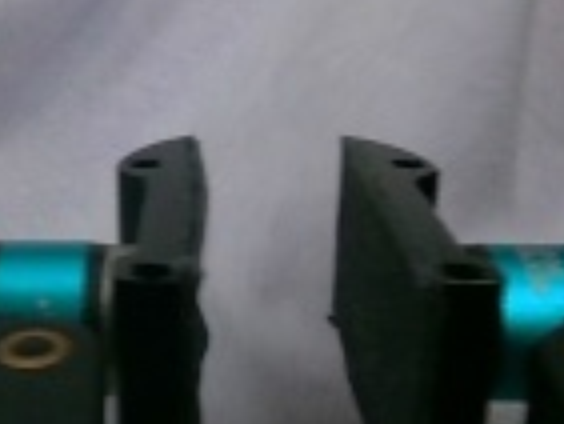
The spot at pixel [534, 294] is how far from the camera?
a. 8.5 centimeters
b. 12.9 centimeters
a. 8.5 centimeters
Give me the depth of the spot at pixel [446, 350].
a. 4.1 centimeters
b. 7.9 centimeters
b. 7.9 centimeters
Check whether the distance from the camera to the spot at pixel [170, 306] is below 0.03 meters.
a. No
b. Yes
a. No
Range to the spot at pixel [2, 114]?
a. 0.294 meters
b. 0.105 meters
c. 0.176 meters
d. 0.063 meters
c. 0.176 meters
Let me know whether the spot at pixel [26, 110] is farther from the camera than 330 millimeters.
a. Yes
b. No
b. No
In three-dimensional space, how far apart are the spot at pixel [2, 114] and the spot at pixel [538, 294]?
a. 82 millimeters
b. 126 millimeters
b. 126 millimeters
